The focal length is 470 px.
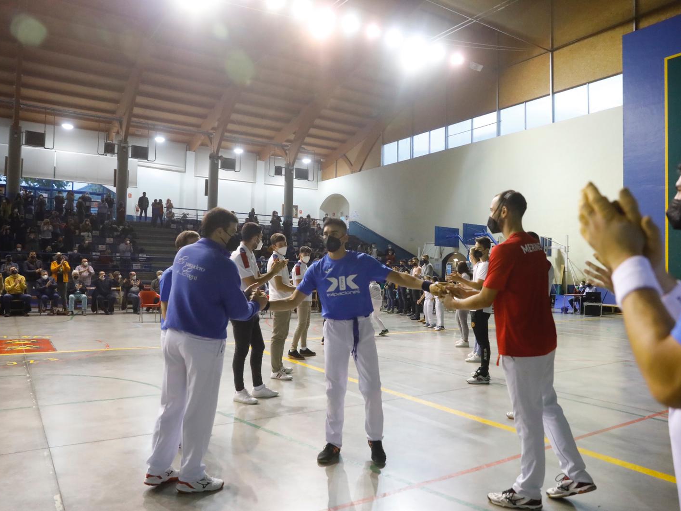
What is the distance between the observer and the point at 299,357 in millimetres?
8565

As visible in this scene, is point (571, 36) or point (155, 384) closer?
point (155, 384)

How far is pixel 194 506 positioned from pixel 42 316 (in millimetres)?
14303

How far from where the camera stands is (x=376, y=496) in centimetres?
326

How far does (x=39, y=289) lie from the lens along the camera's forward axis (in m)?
15.5

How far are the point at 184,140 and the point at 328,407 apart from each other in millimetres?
29787

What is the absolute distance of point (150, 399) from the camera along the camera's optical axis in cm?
570

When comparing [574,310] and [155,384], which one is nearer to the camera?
[155,384]

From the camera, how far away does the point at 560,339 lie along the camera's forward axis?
11.4 metres

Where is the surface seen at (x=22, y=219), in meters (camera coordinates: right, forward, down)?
(-12.55, 18.65, -1.43)

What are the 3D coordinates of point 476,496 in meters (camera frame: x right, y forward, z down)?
(0.95, 3.27, 1.69)

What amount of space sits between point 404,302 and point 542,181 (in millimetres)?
8213

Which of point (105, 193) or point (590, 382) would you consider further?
point (105, 193)

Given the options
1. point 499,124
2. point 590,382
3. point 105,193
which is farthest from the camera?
point 105,193

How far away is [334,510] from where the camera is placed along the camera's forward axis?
3.05m

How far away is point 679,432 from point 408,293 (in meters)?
16.4

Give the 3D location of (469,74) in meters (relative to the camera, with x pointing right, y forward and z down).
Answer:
(6.63, 23.99, -9.30)

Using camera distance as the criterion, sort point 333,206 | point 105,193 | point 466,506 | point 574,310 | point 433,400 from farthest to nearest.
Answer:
point 333,206 > point 105,193 > point 574,310 > point 433,400 > point 466,506

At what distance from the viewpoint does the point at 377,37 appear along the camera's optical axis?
2017cm

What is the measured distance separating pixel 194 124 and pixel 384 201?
485 inches

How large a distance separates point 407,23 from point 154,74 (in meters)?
12.2

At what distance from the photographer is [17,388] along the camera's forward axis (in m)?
6.07

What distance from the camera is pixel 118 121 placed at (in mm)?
25691
